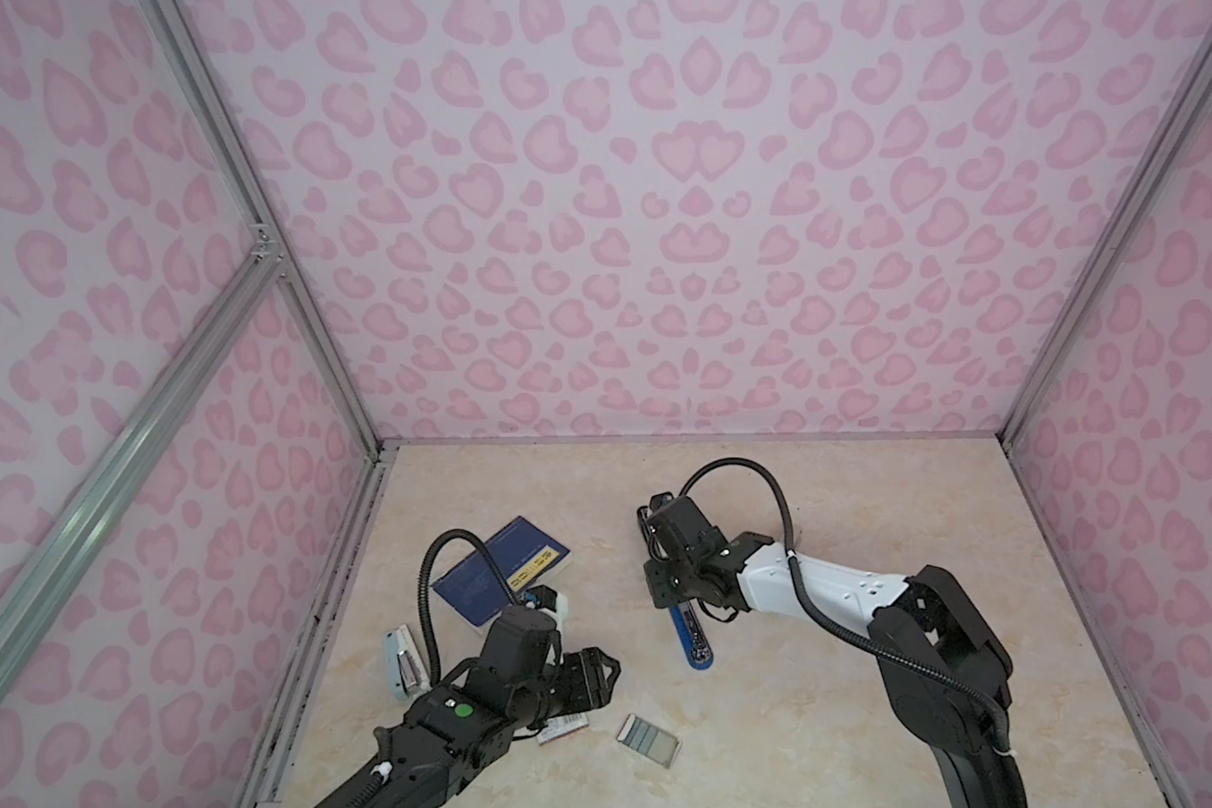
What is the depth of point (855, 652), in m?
0.521
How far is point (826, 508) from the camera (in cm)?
113.6
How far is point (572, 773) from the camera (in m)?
0.853
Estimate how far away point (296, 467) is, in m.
1.036
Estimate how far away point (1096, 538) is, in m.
1.060
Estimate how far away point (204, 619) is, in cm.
83.0
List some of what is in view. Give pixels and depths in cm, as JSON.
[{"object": "staple tray with staples", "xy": [656, 744], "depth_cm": 87.4}, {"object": "red white staple box", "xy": [556, 728], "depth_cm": 88.3}, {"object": "aluminium diagonal frame bar", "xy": [252, 275], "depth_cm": 87.9}, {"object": "dark blue booklet", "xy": [528, 556], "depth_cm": 105.0}, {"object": "small white clip object", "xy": [405, 660], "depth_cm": 94.6}]
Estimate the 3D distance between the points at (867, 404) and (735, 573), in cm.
64.5
